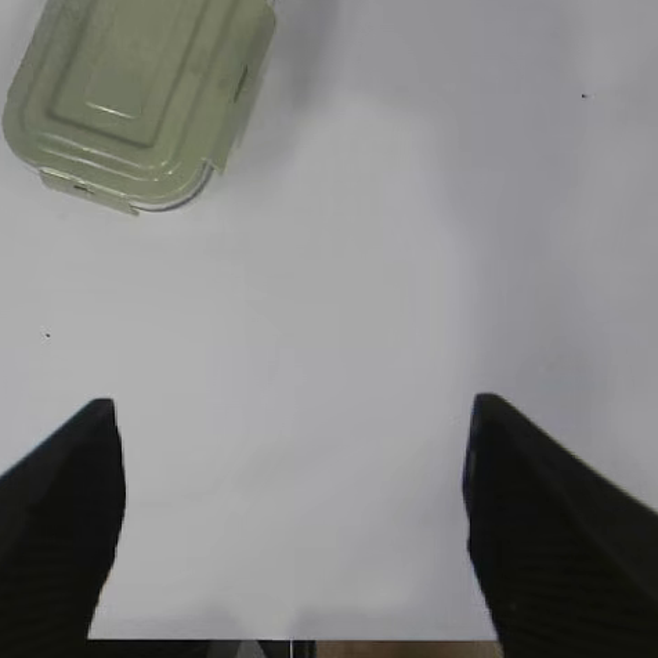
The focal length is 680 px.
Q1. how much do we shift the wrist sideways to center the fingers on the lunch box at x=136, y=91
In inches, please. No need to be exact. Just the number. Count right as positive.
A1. -3

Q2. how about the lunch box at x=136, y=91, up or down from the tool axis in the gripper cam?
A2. up

